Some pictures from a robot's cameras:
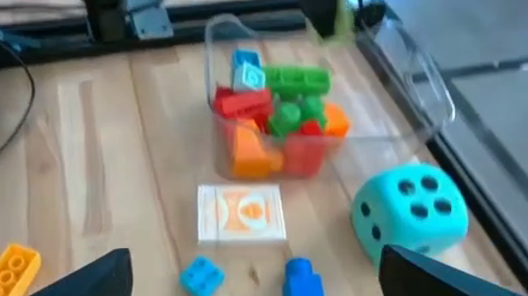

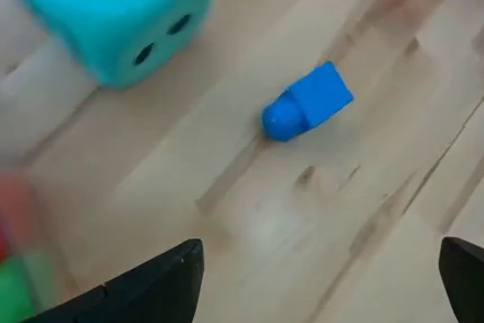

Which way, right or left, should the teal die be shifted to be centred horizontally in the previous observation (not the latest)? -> Left.
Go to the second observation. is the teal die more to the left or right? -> Left.
